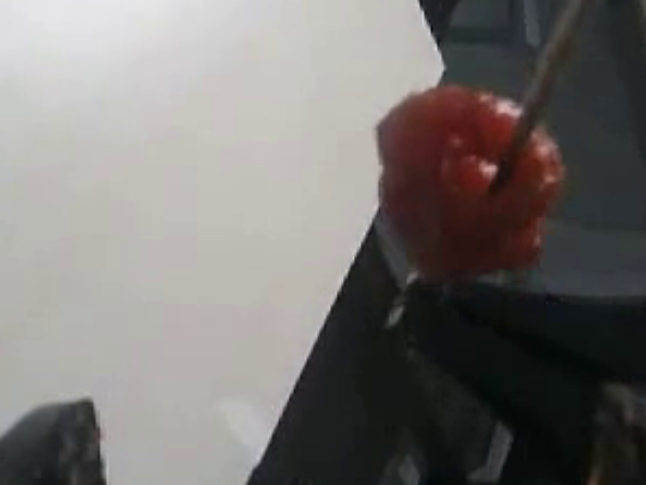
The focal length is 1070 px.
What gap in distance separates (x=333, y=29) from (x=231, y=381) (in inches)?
10.01

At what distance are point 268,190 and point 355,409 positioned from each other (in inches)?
9.57

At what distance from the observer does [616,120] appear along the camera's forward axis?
7.415 feet

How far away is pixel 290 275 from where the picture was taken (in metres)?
0.609

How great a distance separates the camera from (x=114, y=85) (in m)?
0.497

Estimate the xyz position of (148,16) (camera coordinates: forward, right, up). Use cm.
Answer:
(52.4, -8.6, 11.2)

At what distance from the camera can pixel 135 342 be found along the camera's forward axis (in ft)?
1.616

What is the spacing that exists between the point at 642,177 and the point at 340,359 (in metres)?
1.723

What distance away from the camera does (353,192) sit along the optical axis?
0.685 metres

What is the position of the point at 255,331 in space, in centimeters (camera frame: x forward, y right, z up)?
(57.4, -3.6, -4.7)

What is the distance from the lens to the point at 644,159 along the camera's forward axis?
7.469ft

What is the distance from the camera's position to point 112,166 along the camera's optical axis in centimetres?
49.0

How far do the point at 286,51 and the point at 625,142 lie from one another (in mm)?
1802

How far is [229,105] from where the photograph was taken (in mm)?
574

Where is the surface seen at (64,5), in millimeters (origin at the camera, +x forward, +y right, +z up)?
(474, -115, 106)

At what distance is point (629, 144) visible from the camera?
7.540 feet

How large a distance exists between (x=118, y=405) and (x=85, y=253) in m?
0.069
